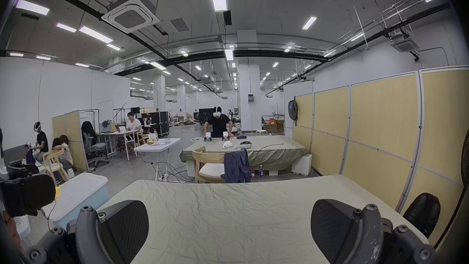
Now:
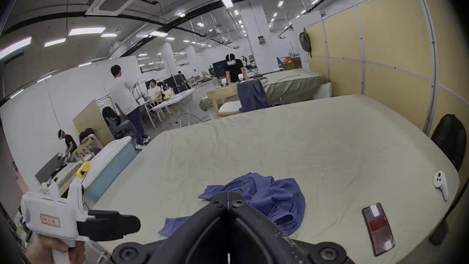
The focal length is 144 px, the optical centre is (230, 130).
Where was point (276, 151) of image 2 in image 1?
[257, 237]
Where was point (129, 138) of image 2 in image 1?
[105, 179]
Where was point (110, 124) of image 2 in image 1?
[86, 140]
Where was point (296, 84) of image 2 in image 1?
[279, 154]
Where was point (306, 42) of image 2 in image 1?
[294, 111]
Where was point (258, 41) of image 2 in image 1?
[248, 98]
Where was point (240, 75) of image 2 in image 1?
[225, 133]
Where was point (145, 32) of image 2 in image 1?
[146, 59]
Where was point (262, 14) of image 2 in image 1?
[257, 72]
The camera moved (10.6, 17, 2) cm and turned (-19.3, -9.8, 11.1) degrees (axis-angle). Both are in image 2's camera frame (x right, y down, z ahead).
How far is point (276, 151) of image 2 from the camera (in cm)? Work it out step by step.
Same point in image 1: (257, 237)
Lens distortion: too large to triangulate
Depth ≈ 65.0 cm
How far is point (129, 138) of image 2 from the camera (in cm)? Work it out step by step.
Same point in image 1: (105, 179)
Lens distortion: too large to triangulate
Depth ≈ 99.7 cm
